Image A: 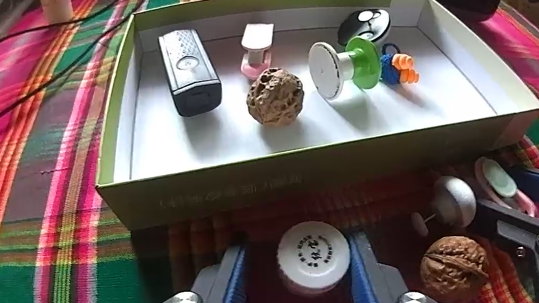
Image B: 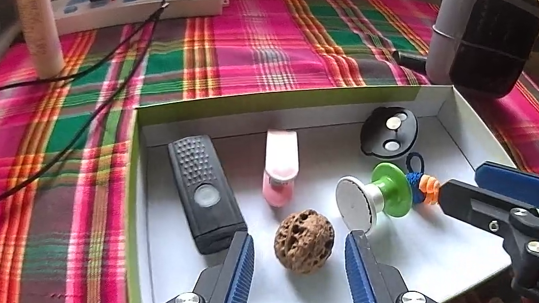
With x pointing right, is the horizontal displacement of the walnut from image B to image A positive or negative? positive
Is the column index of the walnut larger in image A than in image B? yes
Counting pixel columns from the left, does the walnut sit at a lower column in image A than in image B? no
